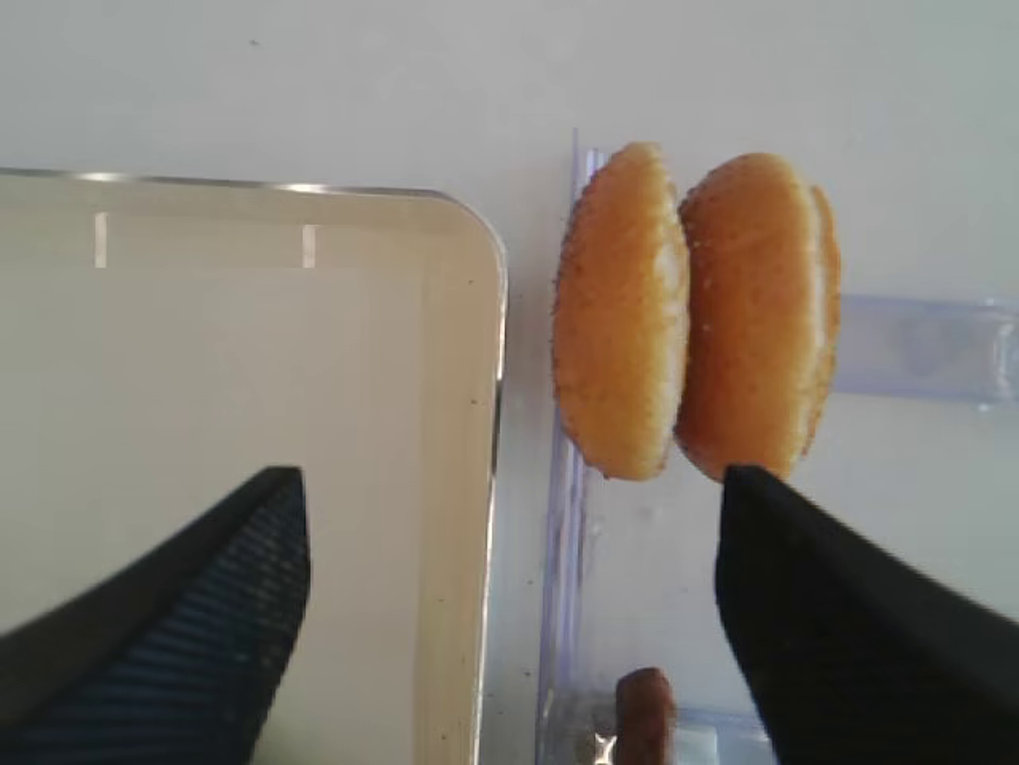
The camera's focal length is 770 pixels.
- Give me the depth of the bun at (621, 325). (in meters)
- Around 0.176 m.
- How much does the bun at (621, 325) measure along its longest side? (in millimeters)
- My estimate is 85 mm.
